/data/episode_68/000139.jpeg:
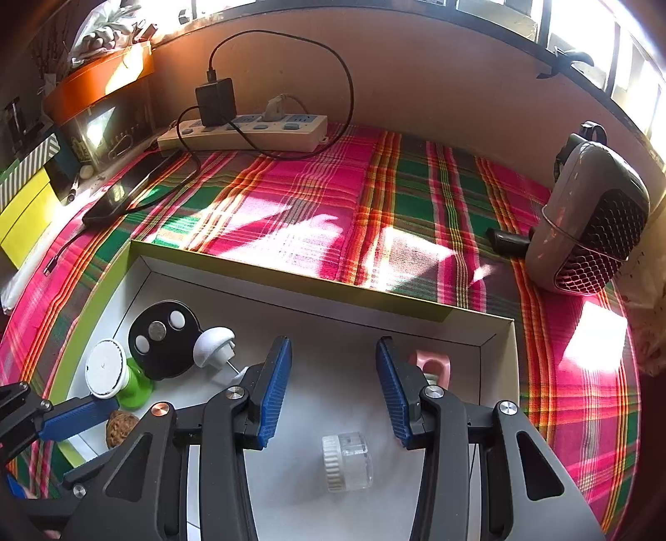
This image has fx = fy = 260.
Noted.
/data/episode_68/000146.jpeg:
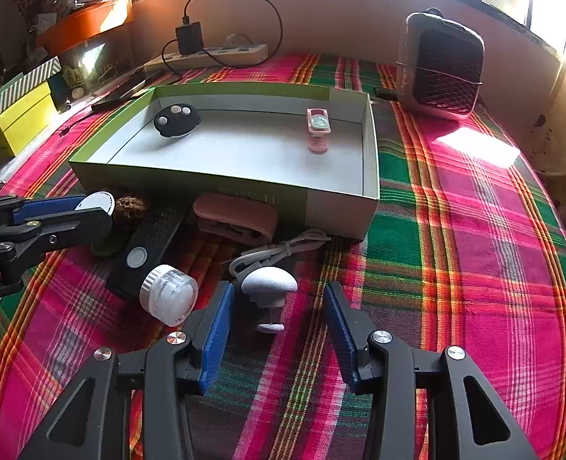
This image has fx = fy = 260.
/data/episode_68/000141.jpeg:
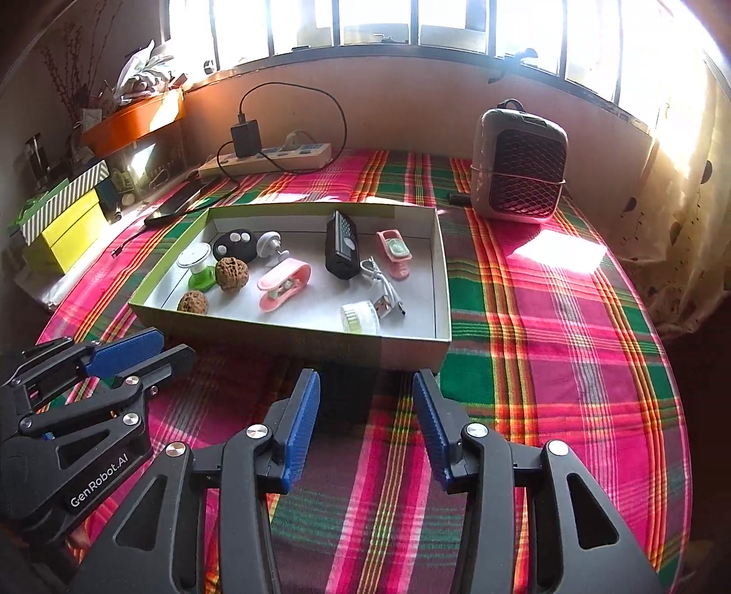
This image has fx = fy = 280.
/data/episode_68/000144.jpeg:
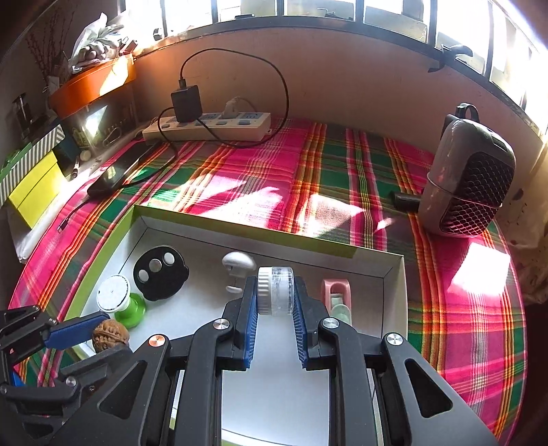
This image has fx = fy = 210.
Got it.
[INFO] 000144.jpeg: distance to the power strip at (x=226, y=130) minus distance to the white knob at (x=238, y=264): 159mm.
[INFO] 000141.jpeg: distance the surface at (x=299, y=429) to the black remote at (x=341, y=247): 156mm.
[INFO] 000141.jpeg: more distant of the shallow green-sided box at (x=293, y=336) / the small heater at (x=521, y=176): The small heater.
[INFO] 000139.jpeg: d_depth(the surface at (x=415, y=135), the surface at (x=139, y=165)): 67mm.
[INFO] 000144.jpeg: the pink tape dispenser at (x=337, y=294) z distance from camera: 132mm.
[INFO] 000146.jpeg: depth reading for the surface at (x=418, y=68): 217mm.
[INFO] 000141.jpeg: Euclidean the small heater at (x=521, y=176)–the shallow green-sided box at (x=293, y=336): 273mm.
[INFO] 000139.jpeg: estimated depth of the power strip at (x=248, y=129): 265mm.
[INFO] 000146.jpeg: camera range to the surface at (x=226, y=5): 385mm.
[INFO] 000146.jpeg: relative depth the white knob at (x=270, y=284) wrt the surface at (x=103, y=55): -277mm.
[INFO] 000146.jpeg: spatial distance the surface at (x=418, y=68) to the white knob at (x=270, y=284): 280mm.
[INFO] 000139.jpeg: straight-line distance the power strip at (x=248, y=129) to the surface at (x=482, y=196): 287mm.
